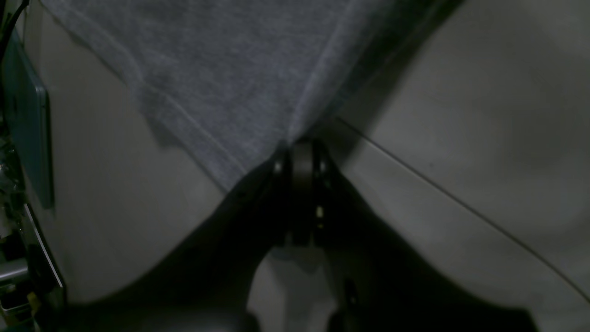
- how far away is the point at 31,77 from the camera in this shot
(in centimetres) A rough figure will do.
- 28 centimetres
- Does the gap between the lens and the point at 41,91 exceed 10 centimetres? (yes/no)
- yes
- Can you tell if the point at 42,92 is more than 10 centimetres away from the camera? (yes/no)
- yes
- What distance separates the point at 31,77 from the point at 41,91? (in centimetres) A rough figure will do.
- 2 centimetres
